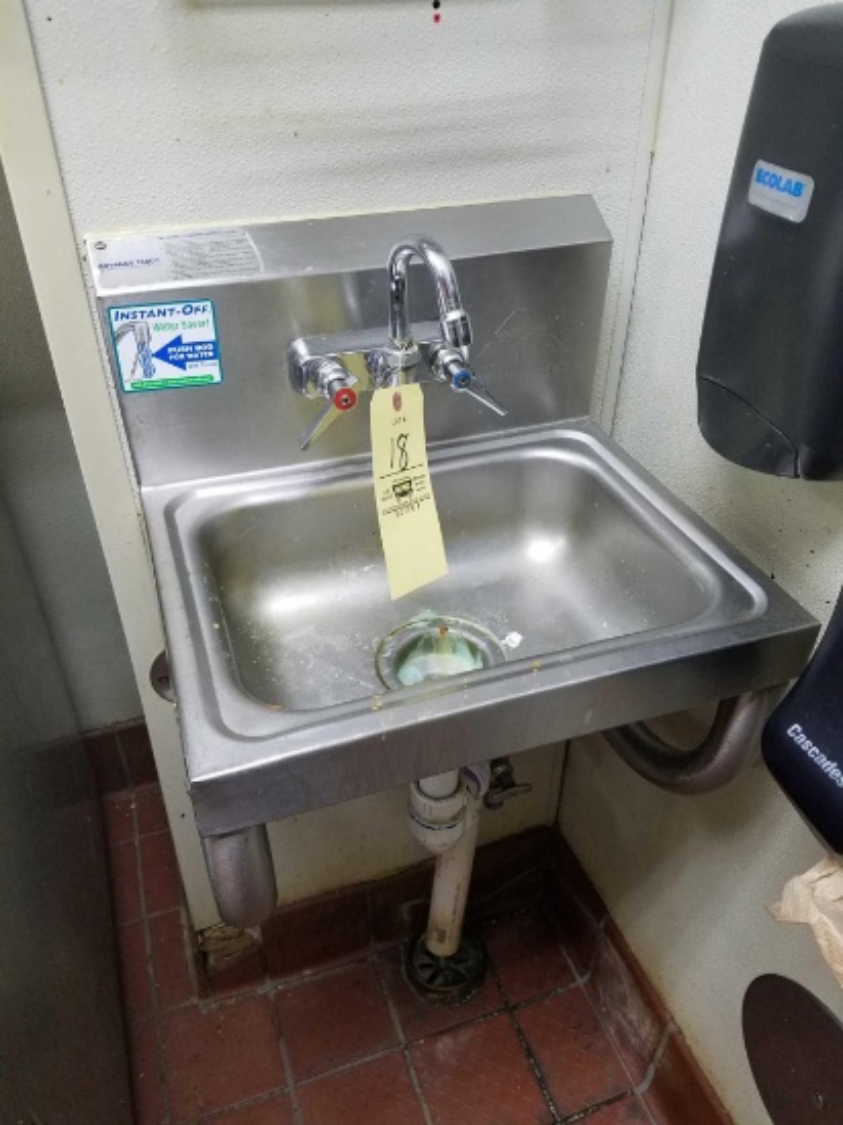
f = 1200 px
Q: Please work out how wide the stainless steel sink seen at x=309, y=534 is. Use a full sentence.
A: The stainless steel sink seen at x=309, y=534 has a width of 429 mm.
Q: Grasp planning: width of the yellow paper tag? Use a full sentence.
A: To grasp the yellow paper tag, the gripper must open about 38 mm.
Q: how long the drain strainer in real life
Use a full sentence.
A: Lengthwise, the drain strainer comes in at around 89 mm.
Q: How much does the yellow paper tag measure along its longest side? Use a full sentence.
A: Measured end to end, the yellow paper tag is approximately 132 mm.
